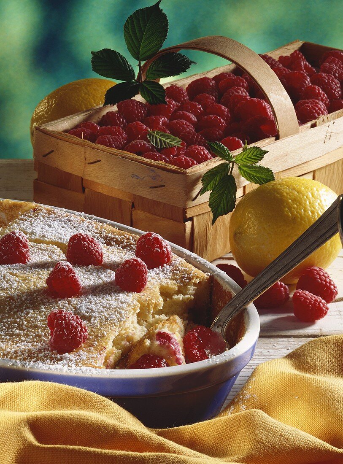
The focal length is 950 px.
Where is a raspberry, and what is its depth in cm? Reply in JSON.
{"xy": [202, 343], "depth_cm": 57.5}
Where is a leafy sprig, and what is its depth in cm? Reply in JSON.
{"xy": [227, 179], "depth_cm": 68.8}
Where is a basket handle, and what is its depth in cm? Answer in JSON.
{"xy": [250, 68], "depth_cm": 73.0}
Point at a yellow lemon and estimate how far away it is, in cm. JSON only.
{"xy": [69, 101], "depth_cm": 85.8}
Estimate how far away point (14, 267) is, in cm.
62.0
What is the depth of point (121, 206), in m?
0.731
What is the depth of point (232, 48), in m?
0.732
